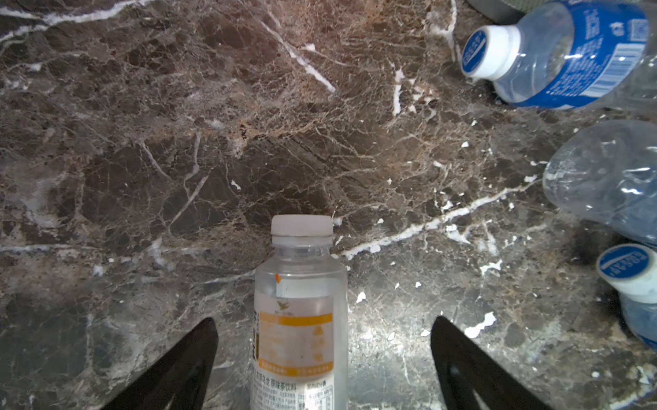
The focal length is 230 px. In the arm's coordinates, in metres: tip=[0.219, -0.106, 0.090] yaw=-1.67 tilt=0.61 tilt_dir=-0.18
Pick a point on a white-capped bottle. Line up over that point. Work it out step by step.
White-capped bottle: at (299, 323)
Spot straight below the gripper: (317, 310)
Offset right in the image: about -0.009 m
Offset up in the image: about -0.005 m
Image right, in the arm's axes = (cos(yaw), sin(yaw)) = (cos(-1.67), sin(-1.67)) = (-0.099, -0.995)
Image up, in the arm's axes = (-sin(yaw), cos(yaw)) = (0.995, -0.099)
Move = offset right * image right + offset up * image up = -0.009 * (-0.099, -0.995) + (-0.005) * (0.995, -0.099) = (-0.004, 0.009) m
Target = tip + move = (0.219, -0.106) + (-0.004, 0.009) = (0.215, -0.097) m
Length of the move = sqrt((-0.004)^2 + 0.009^2) = 0.010 m
Lined up to begin with (within 0.02 m)? 0.010 < 0.02, so yes
